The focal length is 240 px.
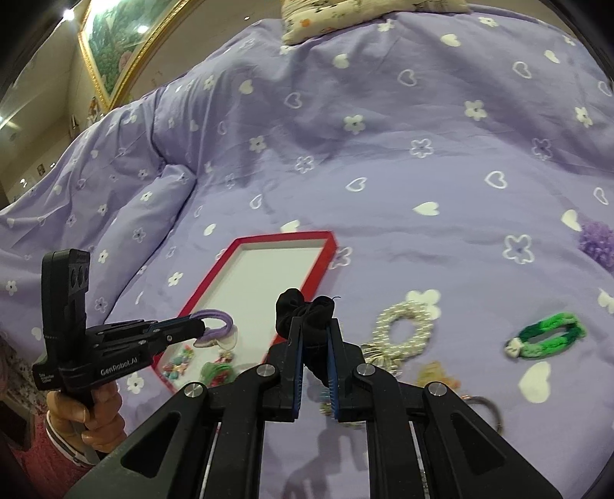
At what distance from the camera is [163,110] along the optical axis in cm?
60.5

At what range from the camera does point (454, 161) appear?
32.3 cm

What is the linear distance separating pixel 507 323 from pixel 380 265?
0.544 ft

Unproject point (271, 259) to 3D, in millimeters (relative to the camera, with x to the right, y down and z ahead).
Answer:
(-67, -6, 388)

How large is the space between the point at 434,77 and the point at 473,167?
0.194 meters

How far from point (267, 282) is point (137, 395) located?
11.52 inches

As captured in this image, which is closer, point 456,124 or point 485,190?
point 485,190

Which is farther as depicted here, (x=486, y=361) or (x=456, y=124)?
(x=456, y=124)

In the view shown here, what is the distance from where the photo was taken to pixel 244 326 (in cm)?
30.3

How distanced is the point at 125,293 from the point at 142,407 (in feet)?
1.450

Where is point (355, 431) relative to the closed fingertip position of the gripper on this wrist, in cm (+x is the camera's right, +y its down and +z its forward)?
(3.5, 10.4, 3.0)

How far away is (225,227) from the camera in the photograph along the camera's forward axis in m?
0.523

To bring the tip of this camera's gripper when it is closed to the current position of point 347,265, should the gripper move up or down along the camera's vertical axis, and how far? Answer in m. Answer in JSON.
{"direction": "up", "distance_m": 0.034}

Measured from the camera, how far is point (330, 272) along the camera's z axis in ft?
1.026

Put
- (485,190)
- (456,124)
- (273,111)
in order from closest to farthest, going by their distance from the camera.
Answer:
(485,190), (456,124), (273,111)

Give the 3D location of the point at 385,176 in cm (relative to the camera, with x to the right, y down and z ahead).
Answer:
(12.7, -15.1, 37.6)

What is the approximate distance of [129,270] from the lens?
0.557 metres

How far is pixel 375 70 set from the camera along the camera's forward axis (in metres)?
0.343

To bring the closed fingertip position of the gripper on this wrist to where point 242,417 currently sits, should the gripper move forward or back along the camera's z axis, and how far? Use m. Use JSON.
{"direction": "back", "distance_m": 0.076}

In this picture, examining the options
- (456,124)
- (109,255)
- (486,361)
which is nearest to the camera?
(486,361)

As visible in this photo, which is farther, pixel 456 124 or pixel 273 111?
pixel 273 111

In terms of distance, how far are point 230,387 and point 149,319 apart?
1.547ft

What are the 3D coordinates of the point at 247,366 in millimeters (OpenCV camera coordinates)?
(-75, 121, 252)

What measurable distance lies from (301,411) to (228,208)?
512mm

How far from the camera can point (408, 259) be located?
26.6 centimetres

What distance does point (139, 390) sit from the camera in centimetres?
26.4

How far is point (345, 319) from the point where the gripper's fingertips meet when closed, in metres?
0.130
